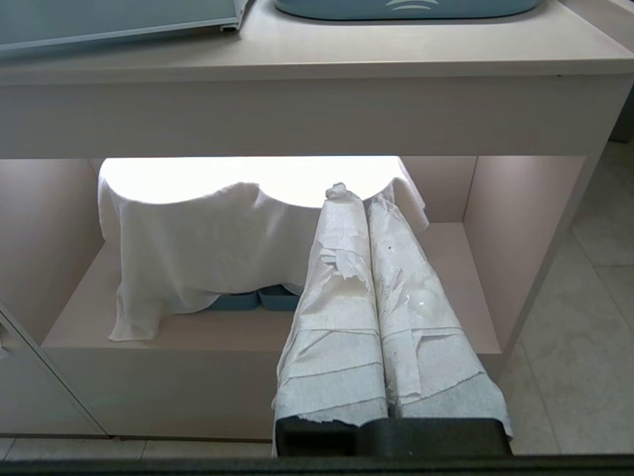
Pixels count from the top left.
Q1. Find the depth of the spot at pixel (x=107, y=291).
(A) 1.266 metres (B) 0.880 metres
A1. B

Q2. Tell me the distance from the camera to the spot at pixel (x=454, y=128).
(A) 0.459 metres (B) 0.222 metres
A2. A

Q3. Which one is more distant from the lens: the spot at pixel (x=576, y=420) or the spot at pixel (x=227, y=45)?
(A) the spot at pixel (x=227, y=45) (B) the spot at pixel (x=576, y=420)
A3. B

